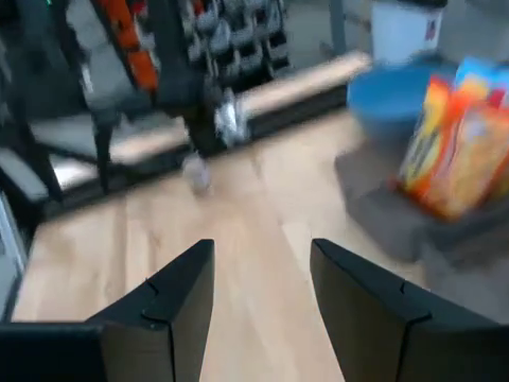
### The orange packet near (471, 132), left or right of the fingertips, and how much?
0.247 meters right

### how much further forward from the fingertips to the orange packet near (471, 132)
0.263 meters

